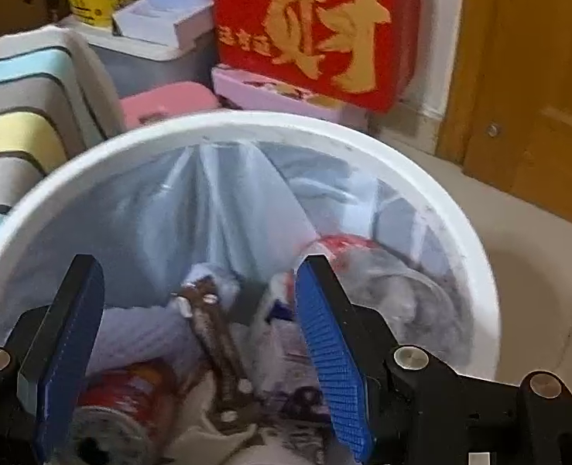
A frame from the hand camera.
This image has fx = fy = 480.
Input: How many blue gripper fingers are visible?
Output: Two
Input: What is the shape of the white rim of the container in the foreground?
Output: The white rim is rounded, forming a curved arch across the view.
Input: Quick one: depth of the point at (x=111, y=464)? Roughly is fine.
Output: About 8 inches.
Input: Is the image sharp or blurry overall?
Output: Somewhat blurry
